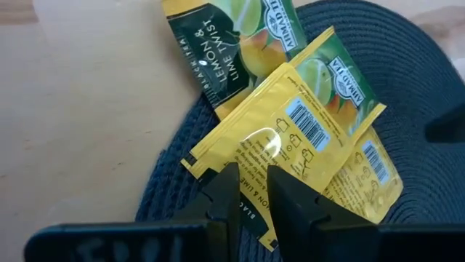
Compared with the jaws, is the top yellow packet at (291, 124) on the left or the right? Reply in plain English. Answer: To bring the tool in line with the top yellow packet at (291, 124), nudge it right.
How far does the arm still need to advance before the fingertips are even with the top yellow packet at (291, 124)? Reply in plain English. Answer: Only counting the approach direction, the top yellow packet at (291, 124) is forward of the fingertip plane by 0.7 inches.
